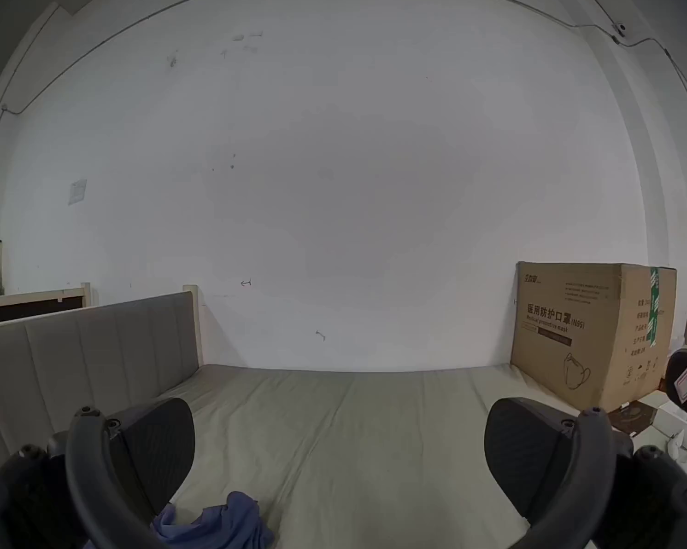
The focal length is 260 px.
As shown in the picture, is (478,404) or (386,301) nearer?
(478,404)

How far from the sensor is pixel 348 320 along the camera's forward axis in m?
1.100

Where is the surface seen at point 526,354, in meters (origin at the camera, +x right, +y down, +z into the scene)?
(0.824, 0.355, 0.956)

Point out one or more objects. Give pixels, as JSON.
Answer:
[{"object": "crumpled blue shirt", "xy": [226, 530]}]

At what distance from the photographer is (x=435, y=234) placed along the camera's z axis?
3.545 ft

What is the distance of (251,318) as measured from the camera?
111.0cm

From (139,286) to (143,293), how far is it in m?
0.050

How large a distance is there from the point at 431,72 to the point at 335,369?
1.549 metres

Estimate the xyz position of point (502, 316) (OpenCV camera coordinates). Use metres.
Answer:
(0.752, 0.197, 1.085)

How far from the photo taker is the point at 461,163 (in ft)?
3.490

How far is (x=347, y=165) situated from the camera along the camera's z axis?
107.7cm

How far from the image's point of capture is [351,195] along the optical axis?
1082mm

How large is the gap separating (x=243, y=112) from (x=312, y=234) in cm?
73.4

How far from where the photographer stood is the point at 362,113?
106.6 cm

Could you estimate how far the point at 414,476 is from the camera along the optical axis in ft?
1.488

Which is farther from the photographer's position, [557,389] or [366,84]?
[366,84]

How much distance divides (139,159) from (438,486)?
1.879 meters
